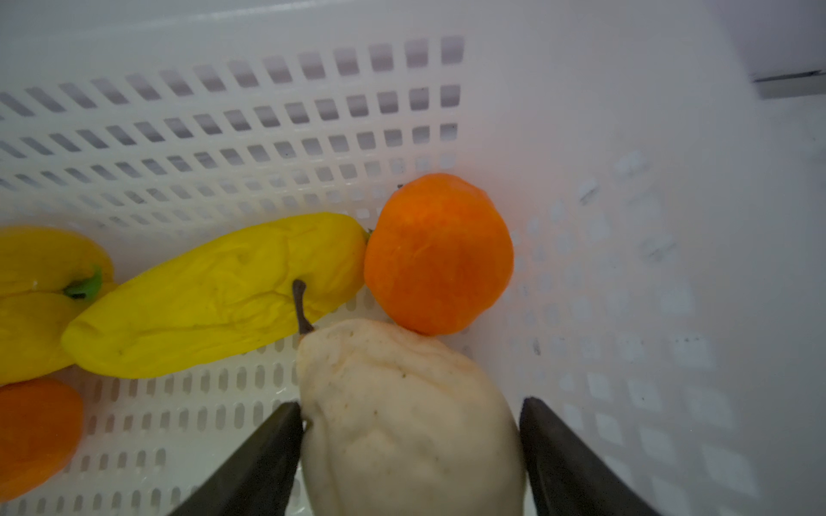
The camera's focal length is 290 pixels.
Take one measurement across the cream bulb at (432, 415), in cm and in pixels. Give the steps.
Real span ≈ 6.2 cm
Endpoints: (302, 415), (512, 415)
Apparent span = 512 - 302 = 210 px
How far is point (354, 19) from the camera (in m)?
0.078
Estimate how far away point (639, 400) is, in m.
0.072
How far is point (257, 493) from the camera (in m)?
0.070
